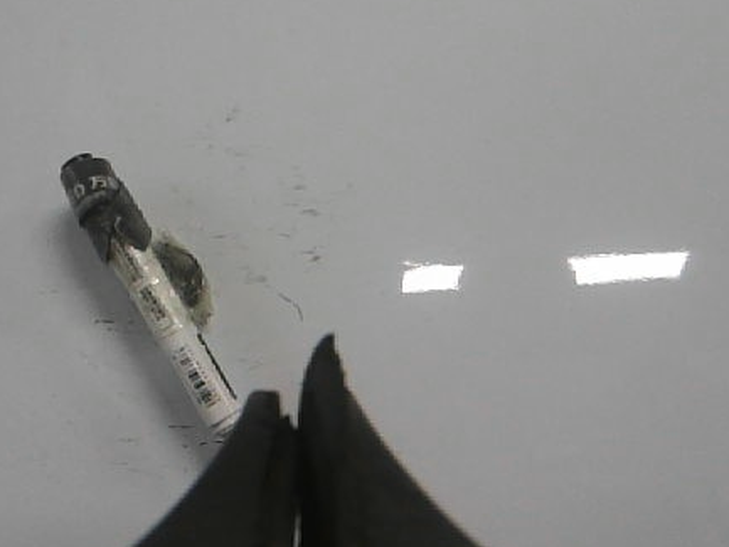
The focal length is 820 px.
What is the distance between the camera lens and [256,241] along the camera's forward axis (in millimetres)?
326

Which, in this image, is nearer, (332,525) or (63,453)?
(332,525)

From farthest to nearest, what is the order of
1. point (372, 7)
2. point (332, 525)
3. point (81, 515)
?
point (372, 7) → point (81, 515) → point (332, 525)

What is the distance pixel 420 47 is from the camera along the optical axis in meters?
0.335

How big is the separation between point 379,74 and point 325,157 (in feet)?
0.131

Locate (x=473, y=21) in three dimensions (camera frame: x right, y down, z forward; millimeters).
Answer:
(44, -102, 336)

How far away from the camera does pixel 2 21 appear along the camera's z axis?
1.091 feet

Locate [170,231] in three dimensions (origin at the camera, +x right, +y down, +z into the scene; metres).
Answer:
(-0.077, -0.017, 0.326)

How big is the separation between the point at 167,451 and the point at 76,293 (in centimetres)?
7.2

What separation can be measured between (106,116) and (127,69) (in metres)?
0.021

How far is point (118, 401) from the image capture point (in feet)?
1.039

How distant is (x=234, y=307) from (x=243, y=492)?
0.774ft

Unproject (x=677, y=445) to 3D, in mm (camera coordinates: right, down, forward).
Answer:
(115, 63, 318)

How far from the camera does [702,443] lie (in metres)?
0.319

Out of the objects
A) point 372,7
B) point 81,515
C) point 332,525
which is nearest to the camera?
point 332,525

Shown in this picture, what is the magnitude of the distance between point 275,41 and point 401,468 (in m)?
0.267

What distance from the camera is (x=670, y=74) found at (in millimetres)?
335

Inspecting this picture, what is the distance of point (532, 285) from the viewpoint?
1.068ft

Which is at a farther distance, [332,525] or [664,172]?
[664,172]

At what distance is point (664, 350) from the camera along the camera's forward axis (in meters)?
0.323

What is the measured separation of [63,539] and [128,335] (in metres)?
0.080

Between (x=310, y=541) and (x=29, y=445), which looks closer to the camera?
(x=310, y=541)

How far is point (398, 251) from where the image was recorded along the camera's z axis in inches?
12.85
